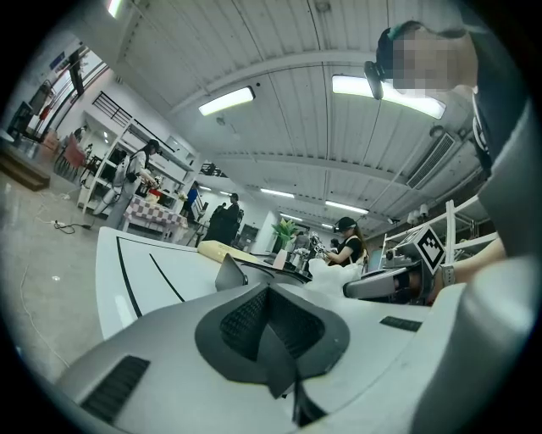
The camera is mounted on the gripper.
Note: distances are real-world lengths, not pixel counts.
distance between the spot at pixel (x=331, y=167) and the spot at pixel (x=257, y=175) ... 268 cm
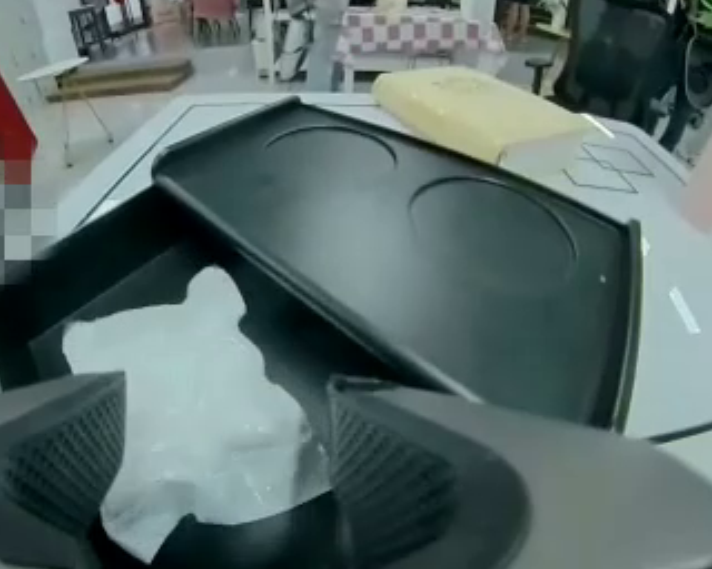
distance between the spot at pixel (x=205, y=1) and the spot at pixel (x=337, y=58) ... 321 cm
